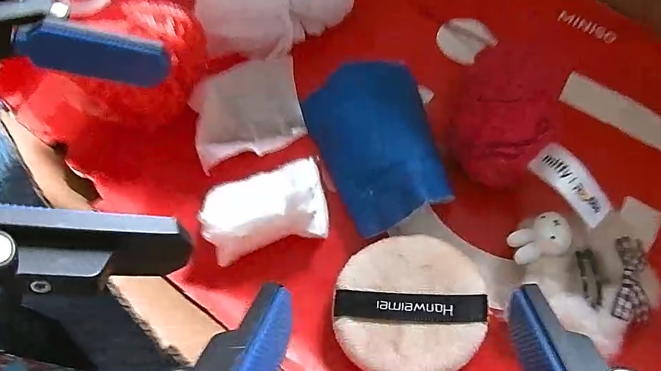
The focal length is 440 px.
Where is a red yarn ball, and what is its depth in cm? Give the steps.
Position in the image: (501, 123)
Opposite edges: (454, 101), (555, 127)
Size in the image = √((555 − 454)² + (127 − 101)²) = 104 px
Physical size ≈ 4.0 cm
Distance from the camera = focal length × physical size ÷ size in the image = 440 × 4.0 ÷ 104 = 16.9 cm
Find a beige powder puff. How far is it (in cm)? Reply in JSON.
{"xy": [408, 309], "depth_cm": 14.5}
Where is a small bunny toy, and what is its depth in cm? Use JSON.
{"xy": [540, 235], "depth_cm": 15.1}
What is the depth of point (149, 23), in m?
0.159
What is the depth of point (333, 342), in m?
0.150
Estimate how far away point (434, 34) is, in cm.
22.3
